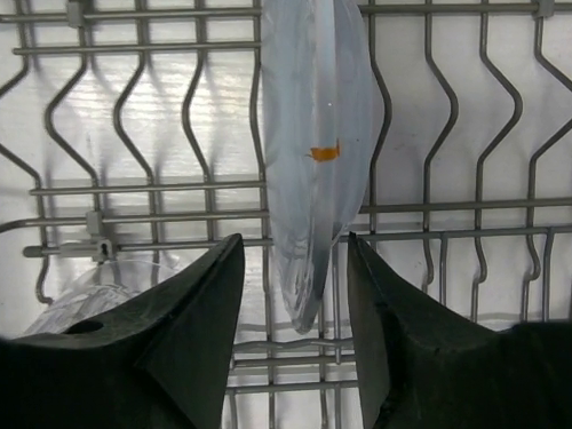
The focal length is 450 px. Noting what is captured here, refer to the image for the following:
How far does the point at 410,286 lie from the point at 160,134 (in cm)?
17.2

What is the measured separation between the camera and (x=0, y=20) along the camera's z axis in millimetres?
221

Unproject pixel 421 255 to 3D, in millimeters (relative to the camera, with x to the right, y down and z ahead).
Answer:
(74, 22, 244)

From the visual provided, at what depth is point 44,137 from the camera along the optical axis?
23.5 cm

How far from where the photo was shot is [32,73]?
0.228 m

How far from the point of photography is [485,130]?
9.08 inches

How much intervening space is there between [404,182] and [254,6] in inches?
4.65

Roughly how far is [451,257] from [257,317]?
0.111m

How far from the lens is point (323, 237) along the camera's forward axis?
0.334 feet

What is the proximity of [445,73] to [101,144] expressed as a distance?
0.182 m

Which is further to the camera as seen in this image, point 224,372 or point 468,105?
point 468,105

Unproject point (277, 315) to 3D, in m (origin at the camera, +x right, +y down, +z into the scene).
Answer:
(-0.004, 0.055, 0.252)

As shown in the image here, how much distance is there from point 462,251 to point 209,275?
0.582ft

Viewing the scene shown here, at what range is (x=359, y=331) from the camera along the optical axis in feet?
0.378

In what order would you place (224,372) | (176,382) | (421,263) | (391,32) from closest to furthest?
1. (176,382)
2. (224,372)
3. (391,32)
4. (421,263)

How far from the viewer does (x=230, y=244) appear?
136 millimetres

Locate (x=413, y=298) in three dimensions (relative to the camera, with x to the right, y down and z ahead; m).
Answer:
(0.026, 0.017, 0.092)

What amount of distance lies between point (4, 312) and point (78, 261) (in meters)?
0.052

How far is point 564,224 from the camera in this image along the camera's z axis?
240mm

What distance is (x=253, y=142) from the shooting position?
233mm

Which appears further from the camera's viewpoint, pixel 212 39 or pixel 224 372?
pixel 212 39

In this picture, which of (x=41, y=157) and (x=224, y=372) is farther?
(x=41, y=157)

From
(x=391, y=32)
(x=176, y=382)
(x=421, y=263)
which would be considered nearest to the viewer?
(x=176, y=382)
